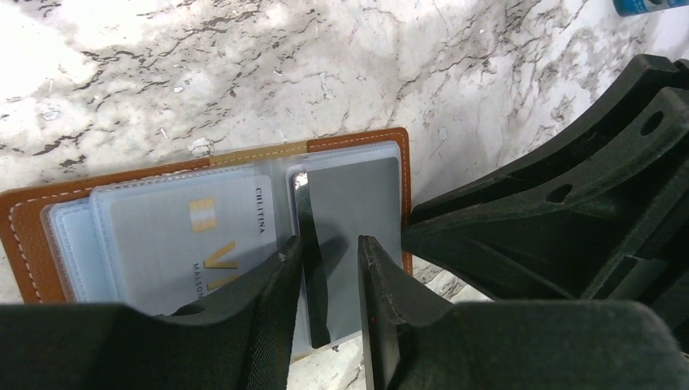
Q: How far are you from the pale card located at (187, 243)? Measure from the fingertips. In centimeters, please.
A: Estimated at 5.6 centimeters.
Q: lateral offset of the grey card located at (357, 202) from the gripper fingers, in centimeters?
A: 1.2 centimeters right, approximately.
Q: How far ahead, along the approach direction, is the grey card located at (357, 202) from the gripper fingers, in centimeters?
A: 2.4 centimeters from the fingertips.
